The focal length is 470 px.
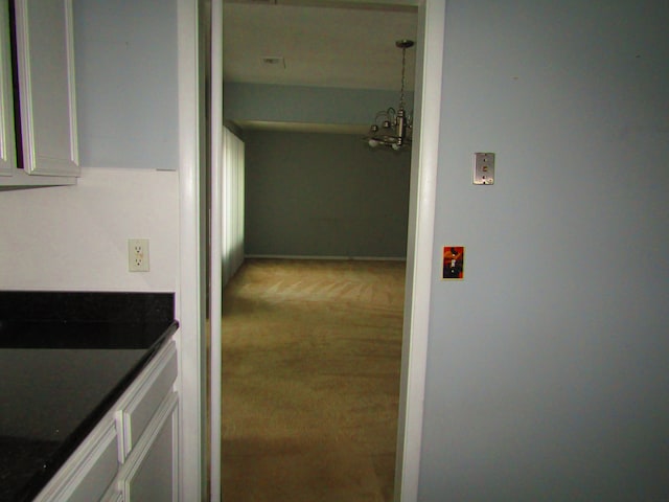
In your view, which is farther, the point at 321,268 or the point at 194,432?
the point at 321,268

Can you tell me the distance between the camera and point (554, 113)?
5.57 feet

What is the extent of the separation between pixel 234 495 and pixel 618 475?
1602 mm

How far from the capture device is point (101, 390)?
3.65 feet

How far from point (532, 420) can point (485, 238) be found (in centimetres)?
75

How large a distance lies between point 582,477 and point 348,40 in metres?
3.36

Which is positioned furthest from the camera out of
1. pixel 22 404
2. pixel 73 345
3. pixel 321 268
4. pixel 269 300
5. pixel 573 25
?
pixel 321 268

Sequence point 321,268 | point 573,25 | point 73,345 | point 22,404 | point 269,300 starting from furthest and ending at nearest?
point 321,268
point 269,300
point 573,25
point 73,345
point 22,404

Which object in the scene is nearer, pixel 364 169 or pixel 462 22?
pixel 462 22

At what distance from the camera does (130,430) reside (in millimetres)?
1183

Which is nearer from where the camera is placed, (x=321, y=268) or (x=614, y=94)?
(x=614, y=94)

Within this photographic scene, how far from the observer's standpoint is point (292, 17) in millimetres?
3318

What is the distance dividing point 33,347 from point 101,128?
2.35 ft

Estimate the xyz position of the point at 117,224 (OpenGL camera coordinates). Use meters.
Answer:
(-0.73, 0.09, -1.58)

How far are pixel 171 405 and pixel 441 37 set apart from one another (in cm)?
154

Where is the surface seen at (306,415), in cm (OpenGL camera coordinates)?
(-17, -99, -283)

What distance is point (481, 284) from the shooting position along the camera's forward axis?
1.74 metres

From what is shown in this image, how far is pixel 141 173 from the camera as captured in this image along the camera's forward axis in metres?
1.57

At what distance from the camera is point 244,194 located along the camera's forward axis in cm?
855

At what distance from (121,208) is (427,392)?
1.27m

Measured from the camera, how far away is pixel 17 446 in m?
0.87

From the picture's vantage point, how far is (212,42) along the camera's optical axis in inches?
62.6

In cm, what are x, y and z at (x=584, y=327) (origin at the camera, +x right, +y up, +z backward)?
(96, -30, -180)
